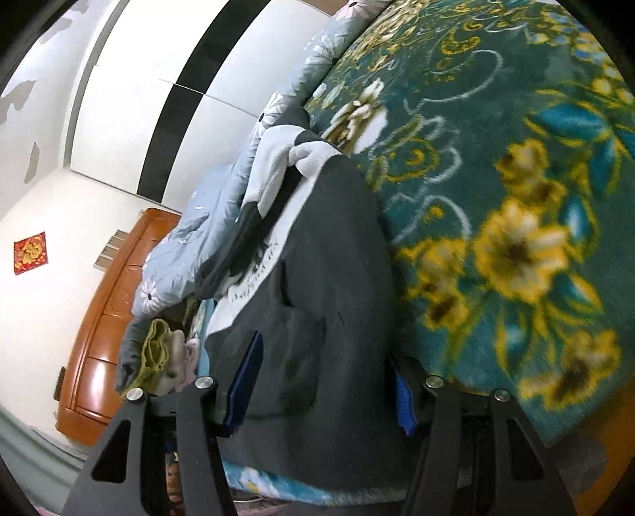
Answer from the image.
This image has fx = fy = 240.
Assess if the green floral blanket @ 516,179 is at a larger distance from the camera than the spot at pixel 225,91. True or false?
False.
